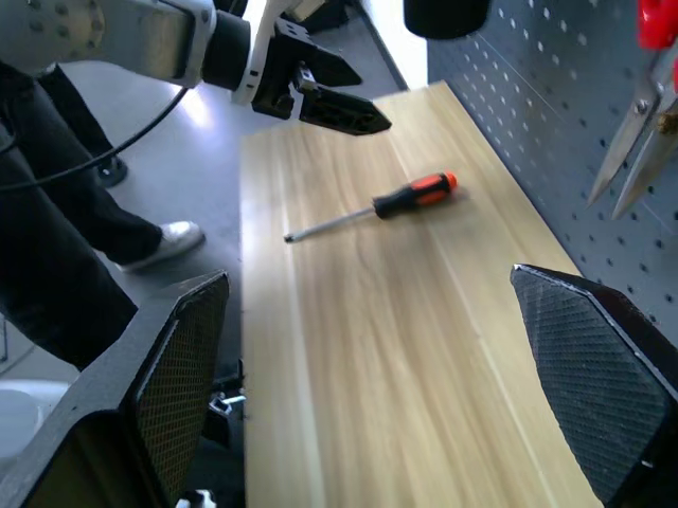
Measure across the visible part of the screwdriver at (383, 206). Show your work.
True span ~ 18.0 cm
Endpoints: (287, 242), (456, 180)
Span in the image = sqrt((456 - 287)**2 + (242 - 180)**2) = 180 px
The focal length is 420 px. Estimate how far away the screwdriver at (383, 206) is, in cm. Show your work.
Depth = focal length * true span / span in the image = 420 * 18.0 / 180 = 42.0 cm
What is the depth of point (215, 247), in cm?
129.4
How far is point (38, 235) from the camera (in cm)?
70.6
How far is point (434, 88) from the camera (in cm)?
55.6
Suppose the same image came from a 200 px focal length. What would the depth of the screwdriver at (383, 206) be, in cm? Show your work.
Depth = focal length * true span / span in the image = 200 * 18.0 / 180 = 20.0 cm
